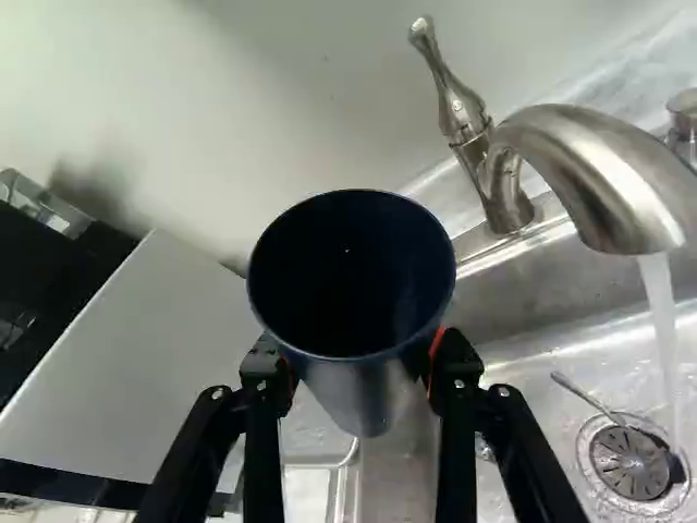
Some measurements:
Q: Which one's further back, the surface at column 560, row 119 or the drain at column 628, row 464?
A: That's the drain at column 628, row 464.
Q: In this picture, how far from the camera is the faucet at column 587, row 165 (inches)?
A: 4.7 inches from the camera.
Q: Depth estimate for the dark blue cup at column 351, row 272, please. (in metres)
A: About 0.151 metres from the camera.
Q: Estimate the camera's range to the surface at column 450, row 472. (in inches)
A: 3.5 inches from the camera.
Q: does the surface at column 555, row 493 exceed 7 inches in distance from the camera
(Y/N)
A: N
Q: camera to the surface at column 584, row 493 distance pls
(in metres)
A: About 0.327 metres.
